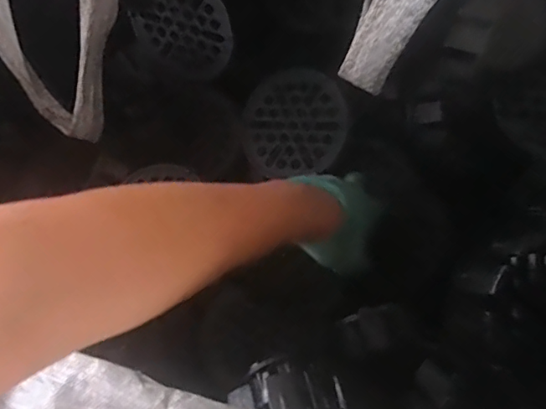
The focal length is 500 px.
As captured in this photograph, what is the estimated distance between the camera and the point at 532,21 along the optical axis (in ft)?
1.544

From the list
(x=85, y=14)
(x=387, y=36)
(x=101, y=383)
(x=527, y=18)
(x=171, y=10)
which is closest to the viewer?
(x=387, y=36)

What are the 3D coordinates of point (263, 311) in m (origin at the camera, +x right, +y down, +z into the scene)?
(-0.011, 0.126, 0.596)

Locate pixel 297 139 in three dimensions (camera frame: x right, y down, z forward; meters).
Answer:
(0.029, -0.077, 0.599)

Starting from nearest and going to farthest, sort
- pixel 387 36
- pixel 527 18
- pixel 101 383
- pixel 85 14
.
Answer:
pixel 387 36
pixel 101 383
pixel 527 18
pixel 85 14

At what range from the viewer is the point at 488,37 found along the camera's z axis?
49.1cm

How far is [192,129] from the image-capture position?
2.383 feet

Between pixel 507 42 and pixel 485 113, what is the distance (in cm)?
7.0

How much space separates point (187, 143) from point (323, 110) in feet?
0.768

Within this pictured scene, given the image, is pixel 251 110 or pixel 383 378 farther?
pixel 251 110

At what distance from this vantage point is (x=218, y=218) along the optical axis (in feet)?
1.143

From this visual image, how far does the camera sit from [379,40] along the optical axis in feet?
0.989

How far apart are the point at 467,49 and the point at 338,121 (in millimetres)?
153

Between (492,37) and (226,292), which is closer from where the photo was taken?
(492,37)

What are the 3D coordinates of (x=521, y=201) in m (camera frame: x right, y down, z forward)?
(0.241, -0.003, 0.489)

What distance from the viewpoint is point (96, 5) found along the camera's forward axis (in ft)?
1.720

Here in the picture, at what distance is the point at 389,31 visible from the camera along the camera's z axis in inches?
11.47

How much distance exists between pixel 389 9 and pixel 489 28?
256 mm

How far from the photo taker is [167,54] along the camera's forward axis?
627 millimetres

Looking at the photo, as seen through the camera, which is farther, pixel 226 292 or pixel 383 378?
pixel 226 292

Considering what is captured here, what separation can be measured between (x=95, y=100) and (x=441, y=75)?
15.32 inches

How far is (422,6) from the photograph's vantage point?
0.266 m

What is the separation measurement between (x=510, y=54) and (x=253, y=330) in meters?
0.402
